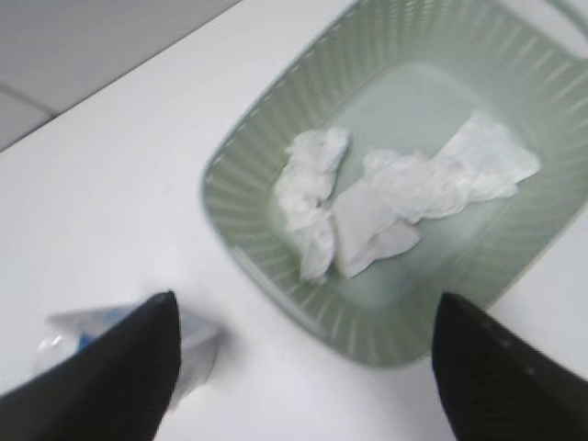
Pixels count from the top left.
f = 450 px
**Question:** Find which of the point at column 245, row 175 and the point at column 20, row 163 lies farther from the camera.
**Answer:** The point at column 20, row 163

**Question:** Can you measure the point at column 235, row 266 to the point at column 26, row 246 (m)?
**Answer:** About 0.156 m

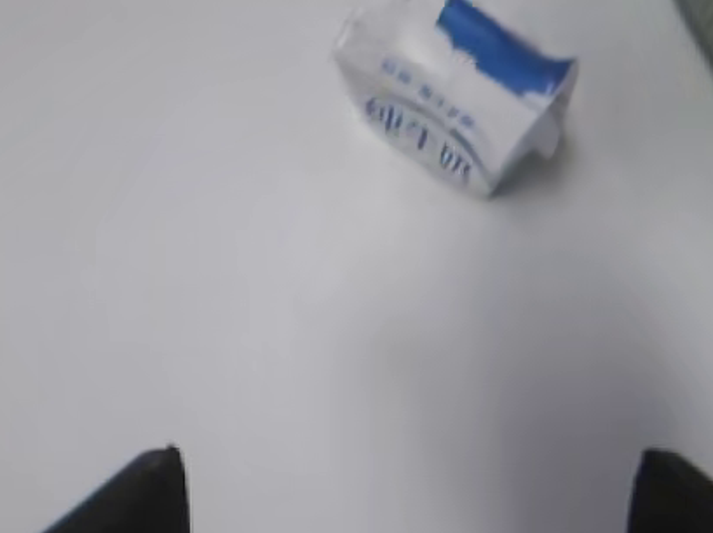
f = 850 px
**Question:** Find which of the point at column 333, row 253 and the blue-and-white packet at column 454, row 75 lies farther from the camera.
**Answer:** The point at column 333, row 253

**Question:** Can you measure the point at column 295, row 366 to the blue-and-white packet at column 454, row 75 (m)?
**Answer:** About 0.152 m

